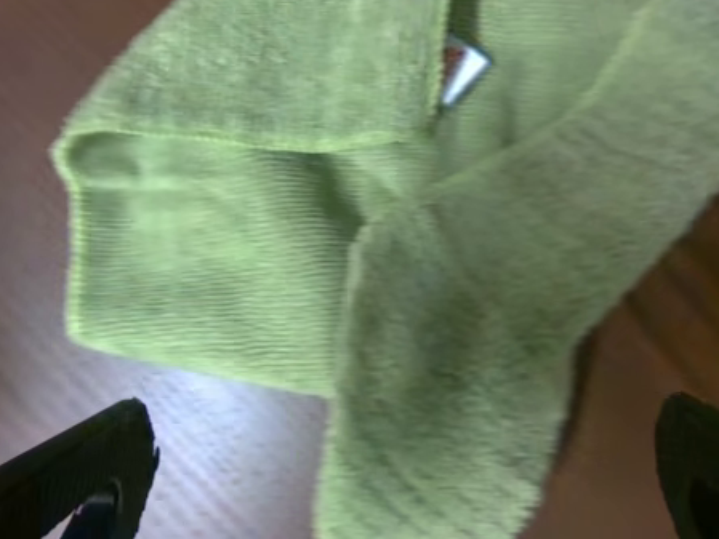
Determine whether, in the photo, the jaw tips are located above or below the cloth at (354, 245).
Below.
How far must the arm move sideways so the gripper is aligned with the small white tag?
1.0 inches to the right.
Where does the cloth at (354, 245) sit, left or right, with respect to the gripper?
Left.
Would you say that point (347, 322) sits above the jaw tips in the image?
Yes.
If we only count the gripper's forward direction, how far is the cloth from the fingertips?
3.7 inches.
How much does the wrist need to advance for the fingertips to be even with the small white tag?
4.6 inches.
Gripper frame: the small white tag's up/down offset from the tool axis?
2.2 inches up.
